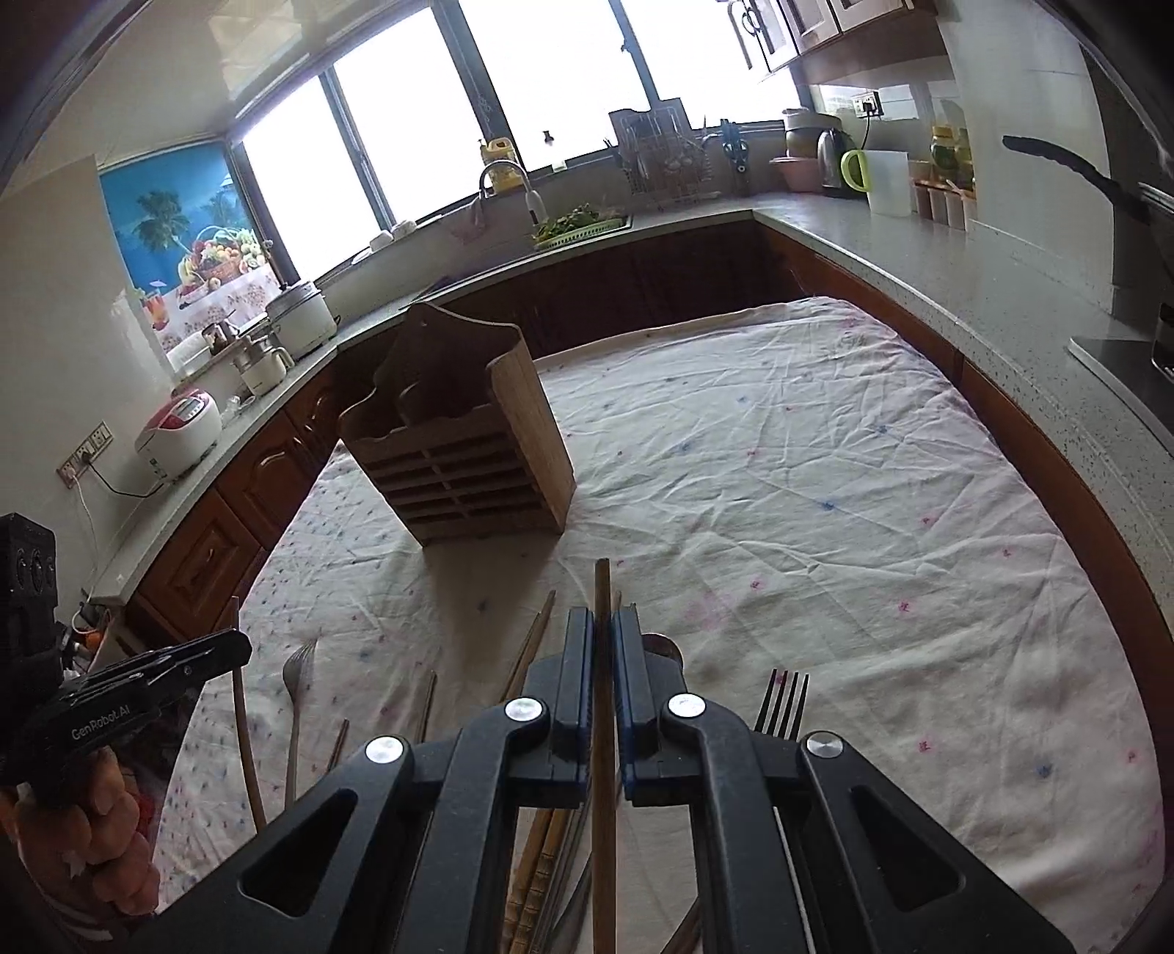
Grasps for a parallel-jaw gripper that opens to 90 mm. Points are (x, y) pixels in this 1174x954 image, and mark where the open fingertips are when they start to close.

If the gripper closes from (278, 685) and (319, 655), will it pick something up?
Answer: Yes

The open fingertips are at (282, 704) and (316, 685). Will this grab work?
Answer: No

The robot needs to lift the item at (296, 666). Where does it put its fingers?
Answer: [[282, 683], [316, 664]]

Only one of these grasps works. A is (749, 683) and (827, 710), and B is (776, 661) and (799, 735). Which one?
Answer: A

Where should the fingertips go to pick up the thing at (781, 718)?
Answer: [[752, 693], [819, 707]]

